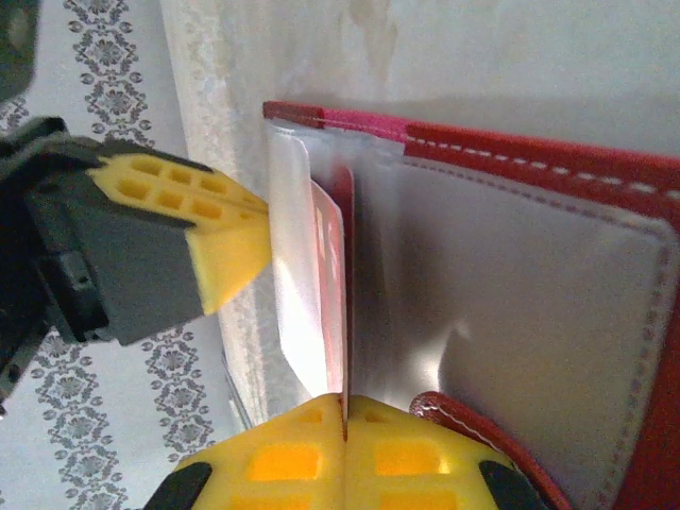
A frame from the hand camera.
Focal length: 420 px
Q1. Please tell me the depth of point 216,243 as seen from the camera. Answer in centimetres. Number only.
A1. 13.4

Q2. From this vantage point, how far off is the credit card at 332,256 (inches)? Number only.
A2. 4.1

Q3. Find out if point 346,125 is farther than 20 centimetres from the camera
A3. no

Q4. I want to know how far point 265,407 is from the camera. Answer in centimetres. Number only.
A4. 33.0

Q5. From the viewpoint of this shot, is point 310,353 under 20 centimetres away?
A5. yes

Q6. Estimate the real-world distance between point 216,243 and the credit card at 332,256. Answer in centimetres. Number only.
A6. 4.9

